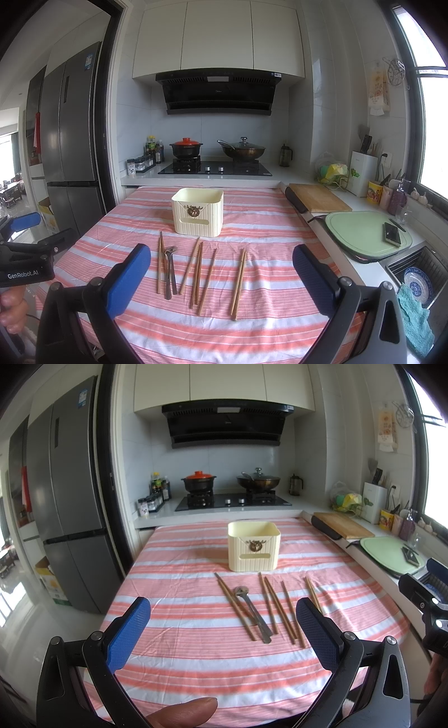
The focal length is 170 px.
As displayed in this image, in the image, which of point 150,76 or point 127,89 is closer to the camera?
point 127,89

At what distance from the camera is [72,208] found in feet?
3.416

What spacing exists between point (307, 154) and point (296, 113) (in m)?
0.386

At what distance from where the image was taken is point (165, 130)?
143.7 centimetres

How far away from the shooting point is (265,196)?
885mm

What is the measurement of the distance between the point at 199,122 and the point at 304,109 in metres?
0.884

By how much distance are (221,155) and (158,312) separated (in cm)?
137.0

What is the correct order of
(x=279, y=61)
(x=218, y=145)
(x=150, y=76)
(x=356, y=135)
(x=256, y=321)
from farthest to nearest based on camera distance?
(x=218, y=145) → (x=150, y=76) → (x=279, y=61) → (x=356, y=135) → (x=256, y=321)

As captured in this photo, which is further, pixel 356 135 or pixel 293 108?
pixel 293 108

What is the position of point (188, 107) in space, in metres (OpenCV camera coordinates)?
(-0.265, -0.709, 1.269)

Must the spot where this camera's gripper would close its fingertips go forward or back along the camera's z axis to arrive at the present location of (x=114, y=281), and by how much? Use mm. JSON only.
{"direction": "back", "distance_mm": 62}

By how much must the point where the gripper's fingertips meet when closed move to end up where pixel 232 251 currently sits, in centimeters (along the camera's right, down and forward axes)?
(3.2, 13.7, 36.2)

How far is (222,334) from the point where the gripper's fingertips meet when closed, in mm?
255

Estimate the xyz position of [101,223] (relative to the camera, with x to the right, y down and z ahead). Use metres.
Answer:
(-0.495, 0.125, 0.581)

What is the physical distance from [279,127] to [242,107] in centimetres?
38.2

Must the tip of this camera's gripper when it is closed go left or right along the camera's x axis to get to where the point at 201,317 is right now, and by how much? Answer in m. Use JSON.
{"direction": "left", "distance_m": 0.042}

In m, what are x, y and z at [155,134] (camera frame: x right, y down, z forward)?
(-0.603, -0.551, 1.447)

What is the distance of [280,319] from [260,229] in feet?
1.157

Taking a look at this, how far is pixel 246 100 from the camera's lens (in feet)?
3.983

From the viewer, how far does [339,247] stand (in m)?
0.382

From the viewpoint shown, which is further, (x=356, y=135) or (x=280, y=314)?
(x=356, y=135)

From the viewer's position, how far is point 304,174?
1.103 metres

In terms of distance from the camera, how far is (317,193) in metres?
0.732

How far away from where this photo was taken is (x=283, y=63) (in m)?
0.887

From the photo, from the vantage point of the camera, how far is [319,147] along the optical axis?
3.204 ft

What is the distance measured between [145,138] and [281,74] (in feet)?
3.942

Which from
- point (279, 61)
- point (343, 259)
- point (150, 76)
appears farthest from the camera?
point (150, 76)
